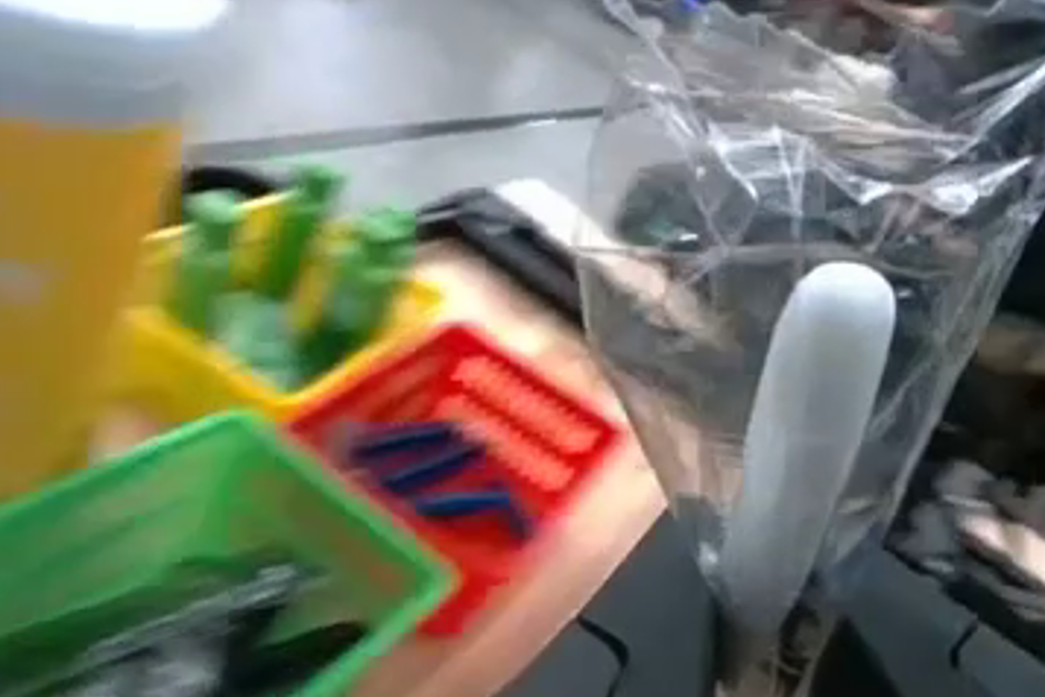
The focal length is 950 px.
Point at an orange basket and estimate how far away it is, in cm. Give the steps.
Location: (452, 382)
Opposite edges: (402, 351), (531, 543)
Size in the image = sqrt((531 - 402)^2 + (543 - 351)^2) = 231 px
Real size: about 11.4 cm
Distance from the camera = focal length * real size / size in the image = 950 * 11.4 / 231 = 46.9 cm
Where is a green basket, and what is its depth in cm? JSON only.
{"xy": [27, 572], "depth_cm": 30.4}
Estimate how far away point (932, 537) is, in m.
0.646
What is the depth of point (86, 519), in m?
0.318
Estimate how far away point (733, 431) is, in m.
0.084
